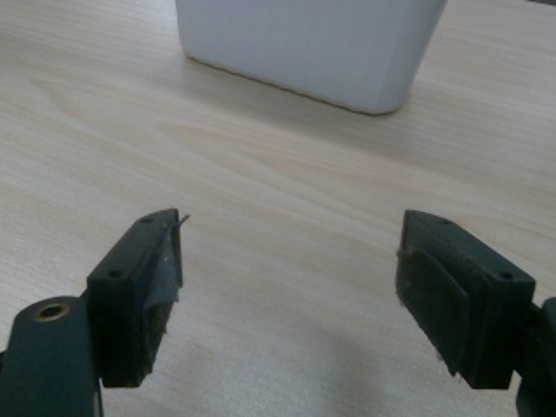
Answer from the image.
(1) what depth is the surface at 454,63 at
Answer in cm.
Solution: 27.2 cm
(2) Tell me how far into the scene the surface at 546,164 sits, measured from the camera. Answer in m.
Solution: 0.203 m
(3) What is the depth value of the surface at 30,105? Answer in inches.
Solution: 7.6 in
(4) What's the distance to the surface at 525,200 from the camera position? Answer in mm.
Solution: 183 mm
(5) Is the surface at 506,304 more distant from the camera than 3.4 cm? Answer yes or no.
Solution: yes
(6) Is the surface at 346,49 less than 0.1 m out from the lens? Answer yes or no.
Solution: no
